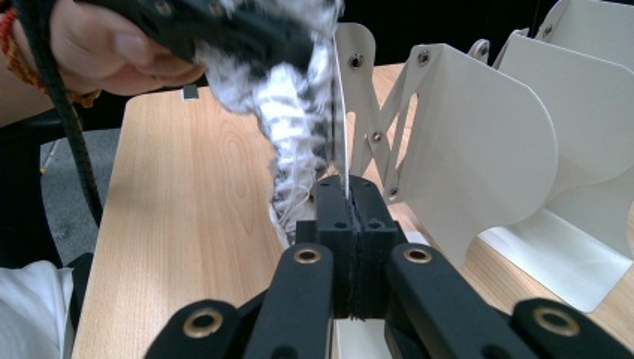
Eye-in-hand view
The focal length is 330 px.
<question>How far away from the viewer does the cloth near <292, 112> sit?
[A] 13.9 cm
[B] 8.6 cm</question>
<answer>[A] 13.9 cm</answer>
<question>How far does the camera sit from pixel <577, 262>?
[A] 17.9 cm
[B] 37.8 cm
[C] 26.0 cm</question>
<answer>[C] 26.0 cm</answer>
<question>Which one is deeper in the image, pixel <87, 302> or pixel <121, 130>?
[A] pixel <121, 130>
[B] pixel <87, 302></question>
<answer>[A] pixel <121, 130></answer>
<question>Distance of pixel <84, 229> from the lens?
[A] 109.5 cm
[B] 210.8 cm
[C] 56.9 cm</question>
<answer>[A] 109.5 cm</answer>
